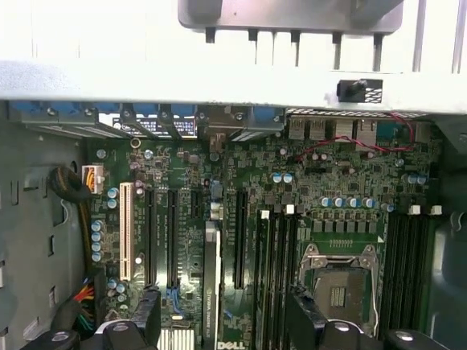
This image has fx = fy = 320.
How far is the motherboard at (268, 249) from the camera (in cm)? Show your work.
Physical span ≈ 31.1 cm
Endpoints: (92, 245), (426, 253)
Span in the image = √((426 - 92)² + (253 - 245)²) = 334 px
Depth = focal length · physical span / span in the image = 320 · 31.1 / 334 = 29.8 cm
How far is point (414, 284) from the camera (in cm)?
30.0
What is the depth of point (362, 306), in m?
0.301
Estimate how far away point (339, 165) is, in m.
0.287
